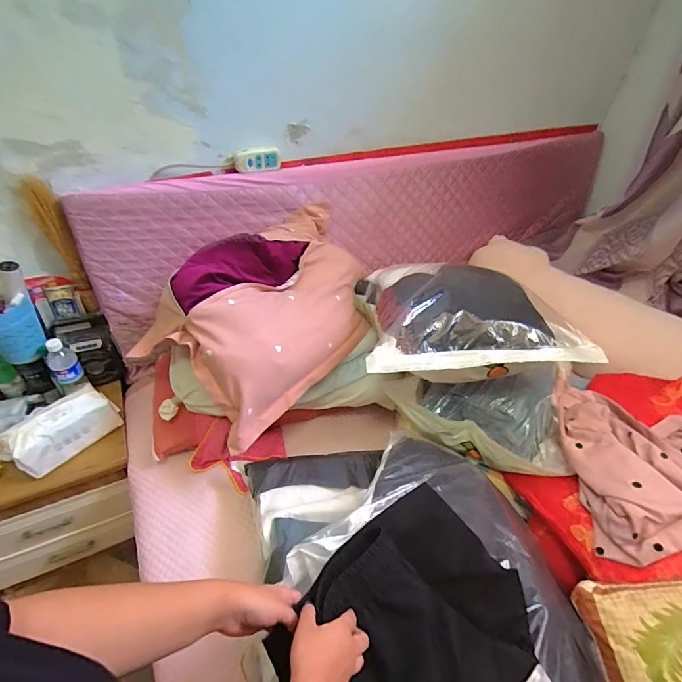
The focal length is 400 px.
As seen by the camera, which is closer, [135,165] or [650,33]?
[135,165]

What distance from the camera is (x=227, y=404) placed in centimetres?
82.8

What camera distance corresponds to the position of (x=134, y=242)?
0.982 metres

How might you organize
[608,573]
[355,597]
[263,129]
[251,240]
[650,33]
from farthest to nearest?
[650,33], [263,129], [251,240], [608,573], [355,597]

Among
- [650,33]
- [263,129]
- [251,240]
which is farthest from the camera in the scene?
[650,33]

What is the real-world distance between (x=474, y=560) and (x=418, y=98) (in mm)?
1269

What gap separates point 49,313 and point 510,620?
1.170 meters

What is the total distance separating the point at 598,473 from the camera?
73.2 cm

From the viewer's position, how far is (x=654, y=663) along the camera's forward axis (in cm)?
52.1

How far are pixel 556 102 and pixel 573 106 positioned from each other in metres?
0.085

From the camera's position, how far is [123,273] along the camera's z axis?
1.000 m

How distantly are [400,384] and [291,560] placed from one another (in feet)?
1.663

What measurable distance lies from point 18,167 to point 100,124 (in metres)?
0.199

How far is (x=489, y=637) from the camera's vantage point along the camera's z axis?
0.541 m

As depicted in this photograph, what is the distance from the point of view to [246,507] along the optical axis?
2.938 ft

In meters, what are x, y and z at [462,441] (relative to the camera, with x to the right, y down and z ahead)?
(0.280, 0.230, 0.912)

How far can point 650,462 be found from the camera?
0.720 m

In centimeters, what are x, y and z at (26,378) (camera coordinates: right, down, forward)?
(-83.0, 9.8, 104.9)

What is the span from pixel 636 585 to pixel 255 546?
67.2cm

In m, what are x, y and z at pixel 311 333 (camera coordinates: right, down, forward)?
(-0.066, -0.017, 0.878)

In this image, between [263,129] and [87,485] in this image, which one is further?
[263,129]

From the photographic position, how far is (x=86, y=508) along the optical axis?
1.035 meters

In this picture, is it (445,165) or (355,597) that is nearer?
(355,597)
